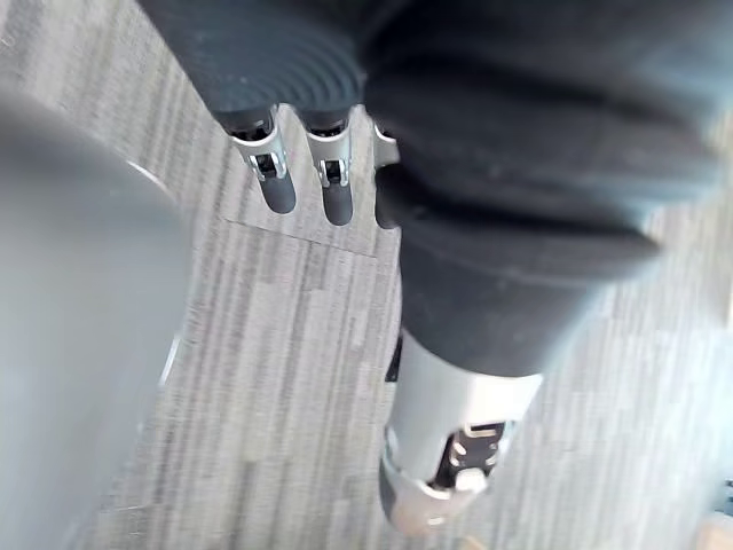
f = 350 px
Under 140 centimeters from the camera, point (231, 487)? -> yes
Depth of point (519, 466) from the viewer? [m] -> 1.047 meters
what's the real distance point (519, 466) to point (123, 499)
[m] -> 0.998 meters
